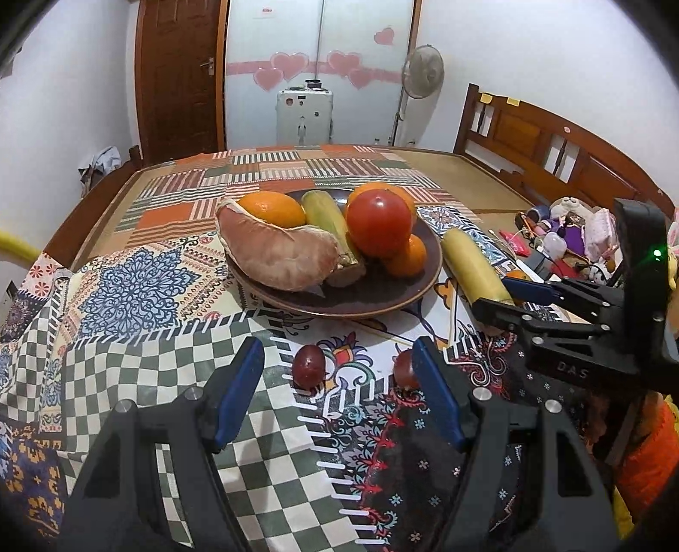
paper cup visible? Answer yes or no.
no
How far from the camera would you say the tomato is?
about 6.6 inches
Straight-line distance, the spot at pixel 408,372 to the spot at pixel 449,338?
about 2.2 inches
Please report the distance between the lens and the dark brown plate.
about 7.5 inches
